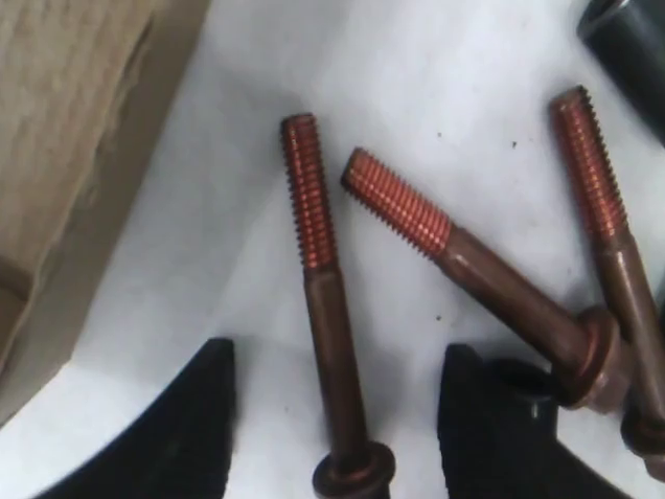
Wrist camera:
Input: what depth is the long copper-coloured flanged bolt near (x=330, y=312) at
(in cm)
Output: Relative to the camera, the long copper-coloured flanged bolt near (x=330, y=312) sits at a depth of 10.9 cm.
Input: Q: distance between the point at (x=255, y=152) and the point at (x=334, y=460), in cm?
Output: The actual distance between the point at (x=255, y=152) and the point at (x=334, y=460) is close to 7.0 cm.
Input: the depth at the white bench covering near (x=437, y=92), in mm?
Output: In this image, the depth of the white bench covering near (x=437, y=92) is roughly 111 mm.
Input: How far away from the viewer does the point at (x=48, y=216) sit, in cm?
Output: The point at (x=48, y=216) sits 11.1 cm from the camera.
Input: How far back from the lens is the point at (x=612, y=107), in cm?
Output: The estimated depth of the point at (x=612, y=107) from the camera is 11.4 cm.
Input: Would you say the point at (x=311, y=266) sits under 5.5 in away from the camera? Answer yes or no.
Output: Yes.
